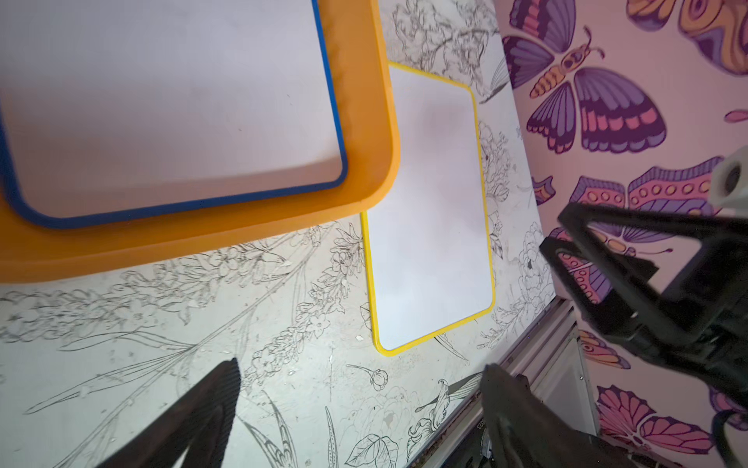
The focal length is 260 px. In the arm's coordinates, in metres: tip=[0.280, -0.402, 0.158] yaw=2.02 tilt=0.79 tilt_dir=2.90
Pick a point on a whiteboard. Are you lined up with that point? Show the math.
Whiteboard: at (427, 246)
Spot straight below the gripper: (265, 311)
Gap right in the image ~ 0.184 m
Gap up in the image ~ 0.055 m
Image right, in the arm's axes = (cos(yaw), sin(yaw)) = (cos(2.02), sin(2.02)) = (-0.434, 0.901)
Image up, in the arm's axes = (-sin(yaw), cos(yaw)) = (-0.901, -0.434)
Move = gap right * image right + gap up * image up = 0.184 * (-0.434, 0.901) + 0.055 * (-0.901, -0.434) = (-0.129, 0.142) m
Target = tip + move = (0.280, -0.402) + (-0.129, 0.142) = (0.151, -0.260) m
Distance to move = sqrt((-0.129)**2 + 0.142**2) = 0.192 m
Lined up (within 0.02 m)? 0.192 >= 0.02, so no
